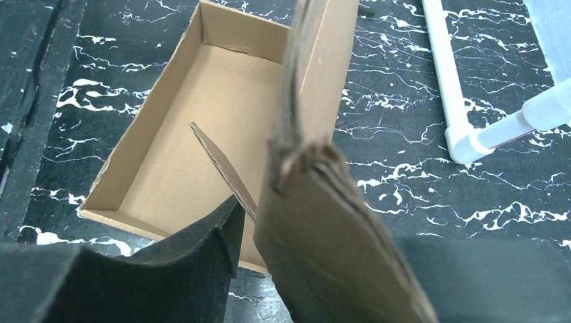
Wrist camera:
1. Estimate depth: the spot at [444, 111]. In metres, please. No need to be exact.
Roughly 0.40 metres
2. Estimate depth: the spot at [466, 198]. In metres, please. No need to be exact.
Roughly 0.37 metres
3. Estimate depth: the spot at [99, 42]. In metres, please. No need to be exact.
Roughly 0.36 metres
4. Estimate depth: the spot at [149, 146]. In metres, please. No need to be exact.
Roughly 0.32 metres
